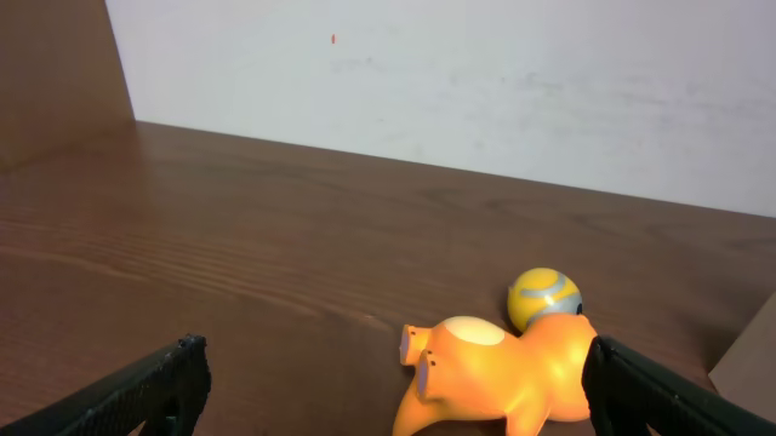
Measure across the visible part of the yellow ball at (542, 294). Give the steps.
Actual size ≈ 5.5 cm
Edges: (507, 307), (574, 284)
Apparent size = √((574 - 507)² + (307 - 284)²) = 71 px
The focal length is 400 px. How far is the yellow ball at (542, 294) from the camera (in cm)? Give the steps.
Distance = focal length · actual size / apparent size = 400 · 5.5 / 71 = 31.0 cm
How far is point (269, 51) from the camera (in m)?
0.56
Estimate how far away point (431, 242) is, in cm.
43.8
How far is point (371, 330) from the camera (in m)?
0.32
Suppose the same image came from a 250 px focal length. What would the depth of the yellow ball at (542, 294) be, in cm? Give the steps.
Distance = focal length · actual size / apparent size = 250 · 5.5 / 71 = 19.4 cm
